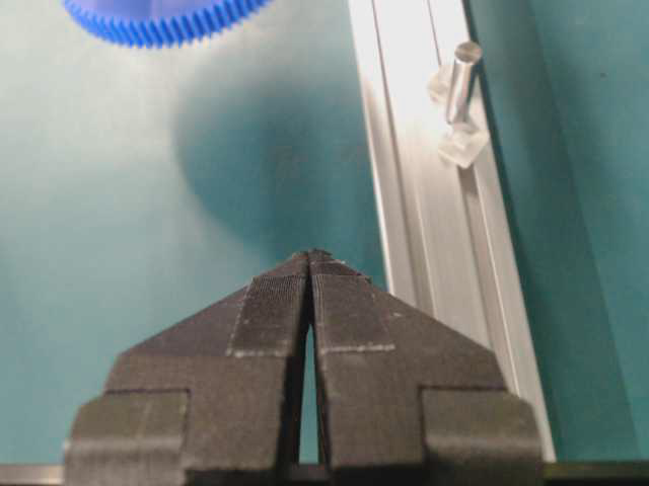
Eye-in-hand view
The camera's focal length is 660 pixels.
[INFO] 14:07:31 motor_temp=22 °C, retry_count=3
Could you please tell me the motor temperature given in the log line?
The log line gives a motor temperature of 22 °C.
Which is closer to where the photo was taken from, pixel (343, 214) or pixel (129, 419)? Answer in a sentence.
Between pixel (343, 214) and pixel (129, 419), the lens is nearest to pixel (129, 419).
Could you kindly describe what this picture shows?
A dark two-jawed gripper is above a teal surface, with a silver metal rail holding a short metal pin on the right and part of a blue toothed wheel at the top left.
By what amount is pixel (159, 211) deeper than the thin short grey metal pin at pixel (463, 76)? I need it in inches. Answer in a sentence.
Relative to the camera, pixel (159, 211) is deeper than the thin short grey metal pin at pixel (463, 76) by 2.9 in.
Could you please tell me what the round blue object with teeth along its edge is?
A gear
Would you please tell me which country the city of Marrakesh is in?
Marrakesh is in Morocco.
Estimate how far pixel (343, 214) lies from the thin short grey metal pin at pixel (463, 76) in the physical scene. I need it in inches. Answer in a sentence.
The thin short grey metal pin at pixel (463, 76) and pixel (343, 214) are 3.8 in apart.
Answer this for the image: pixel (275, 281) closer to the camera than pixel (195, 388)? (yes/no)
no
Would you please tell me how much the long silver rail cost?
I'm afraid I can't tell its price from a photo.
